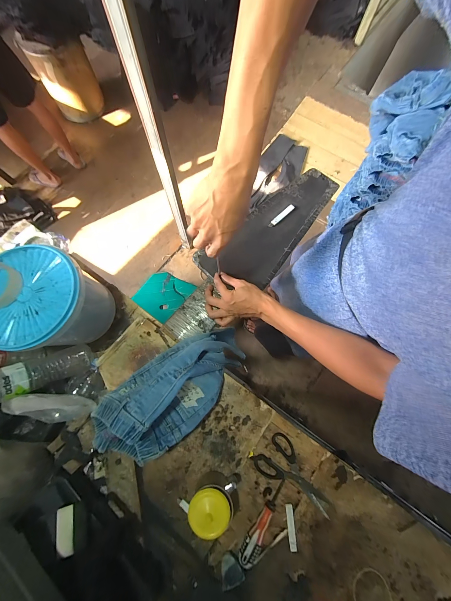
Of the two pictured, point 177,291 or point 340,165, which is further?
point 340,165

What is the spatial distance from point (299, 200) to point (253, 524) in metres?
0.821

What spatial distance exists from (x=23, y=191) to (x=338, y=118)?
2.787m

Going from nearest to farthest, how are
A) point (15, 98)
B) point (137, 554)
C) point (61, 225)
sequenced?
1. point (137, 554)
2. point (15, 98)
3. point (61, 225)

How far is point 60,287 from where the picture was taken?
0.434 metres

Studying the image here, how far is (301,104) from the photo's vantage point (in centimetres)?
221.2

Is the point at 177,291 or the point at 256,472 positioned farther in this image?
the point at 177,291

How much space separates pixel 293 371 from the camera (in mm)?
1410

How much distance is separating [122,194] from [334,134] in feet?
6.395

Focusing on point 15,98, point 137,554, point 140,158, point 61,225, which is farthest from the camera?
point 140,158

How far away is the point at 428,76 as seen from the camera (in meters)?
0.754

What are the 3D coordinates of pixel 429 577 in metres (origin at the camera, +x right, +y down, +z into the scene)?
(0.429, 0.583, 0.487)

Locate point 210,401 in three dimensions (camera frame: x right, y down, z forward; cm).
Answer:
(-3.4, 22.8, 52.4)

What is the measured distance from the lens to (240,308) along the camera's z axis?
1.725 ft

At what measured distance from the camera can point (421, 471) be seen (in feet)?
0.820

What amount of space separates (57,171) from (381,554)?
8.953ft

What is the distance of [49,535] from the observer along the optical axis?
1.434 ft

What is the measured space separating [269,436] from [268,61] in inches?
25.92

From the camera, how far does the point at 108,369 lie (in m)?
0.533

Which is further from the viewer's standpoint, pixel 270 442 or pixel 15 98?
pixel 15 98

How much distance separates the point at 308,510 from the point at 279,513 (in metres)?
0.065

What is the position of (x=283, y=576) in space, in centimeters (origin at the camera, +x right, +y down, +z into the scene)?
(12.2, 57.9, 48.6)

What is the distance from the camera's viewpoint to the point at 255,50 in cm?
22.5
